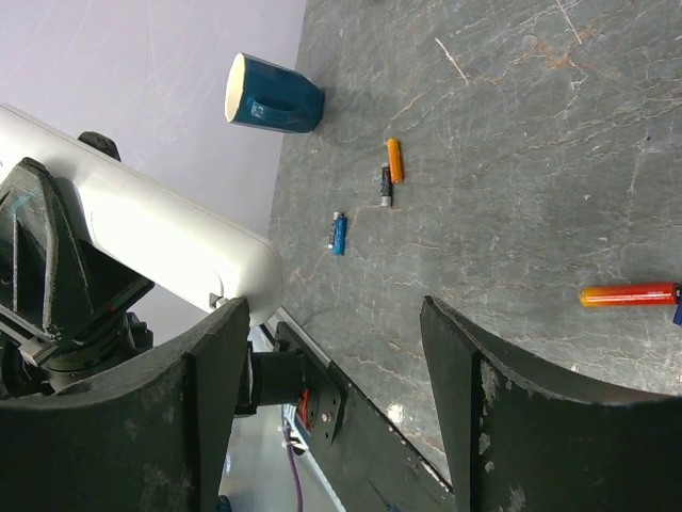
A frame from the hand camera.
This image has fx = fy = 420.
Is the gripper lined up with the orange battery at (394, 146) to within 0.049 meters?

no

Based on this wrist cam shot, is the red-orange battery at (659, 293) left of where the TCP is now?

no

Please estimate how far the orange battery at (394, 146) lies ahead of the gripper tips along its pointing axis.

24.3 centimeters

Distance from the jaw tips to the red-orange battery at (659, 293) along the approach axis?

2.5 centimeters

